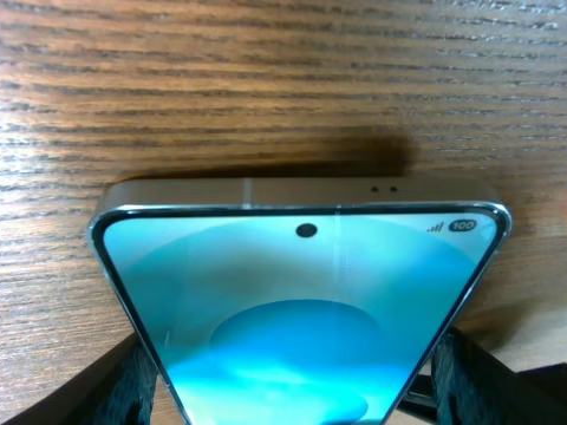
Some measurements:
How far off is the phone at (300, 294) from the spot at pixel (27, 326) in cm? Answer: Somewhere around 6.4 centimeters.
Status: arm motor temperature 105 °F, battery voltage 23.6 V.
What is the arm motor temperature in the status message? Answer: The arm motor temperature is 105 °F.
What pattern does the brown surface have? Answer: It has a streaky wood grain of dark and light lines running across it.
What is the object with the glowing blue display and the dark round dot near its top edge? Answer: A smartphone
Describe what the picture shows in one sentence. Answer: A smartphone with its screen lit rests on a brown wooden surface, with black gripper parts visible at the bottom of the view.
